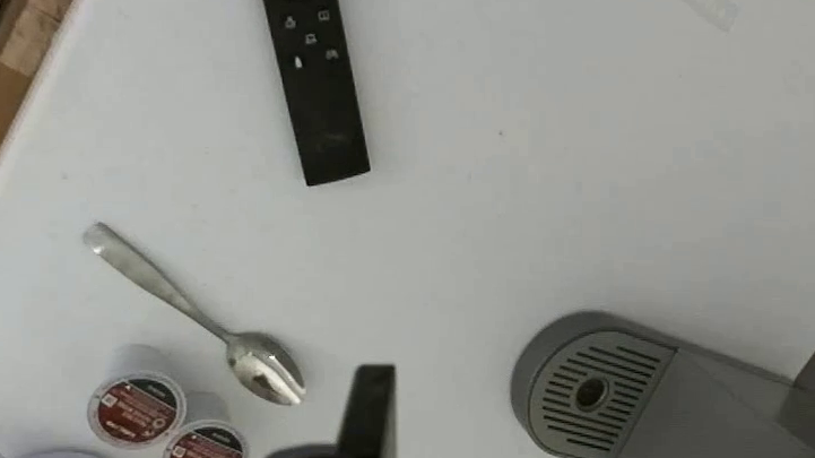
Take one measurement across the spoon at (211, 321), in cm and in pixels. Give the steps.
Real size ≈ 15.1 cm
Edges: (97, 224), (302, 399)
Size in the image = √((302 - 97)² + (399 - 224)²) = 270 px
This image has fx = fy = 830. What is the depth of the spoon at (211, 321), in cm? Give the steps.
Depth = focal length · real size / size in the image = 830 · 15.1 / 270 = 46.4 cm
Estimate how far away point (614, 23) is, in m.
0.513
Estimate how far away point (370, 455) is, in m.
0.125
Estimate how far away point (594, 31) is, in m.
0.509
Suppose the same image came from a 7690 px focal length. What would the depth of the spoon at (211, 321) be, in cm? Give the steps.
Depth = focal length · real size / size in the image = 7690 · 15.1 / 270 = 430.1 cm
